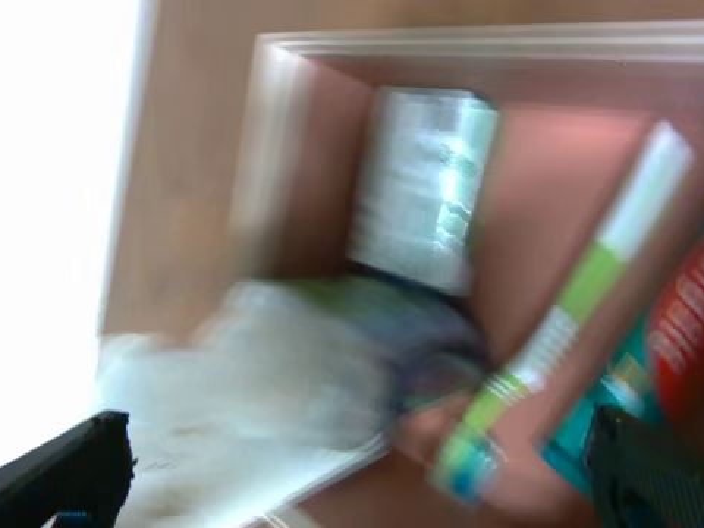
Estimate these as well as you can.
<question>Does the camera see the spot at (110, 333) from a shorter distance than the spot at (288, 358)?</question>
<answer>no</answer>
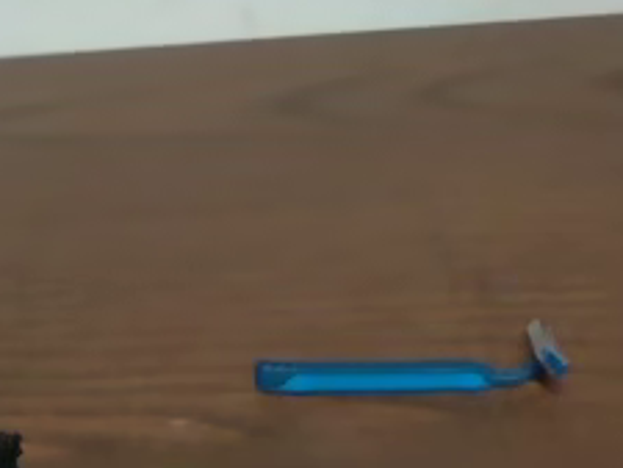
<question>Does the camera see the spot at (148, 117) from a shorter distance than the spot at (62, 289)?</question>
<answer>no</answer>
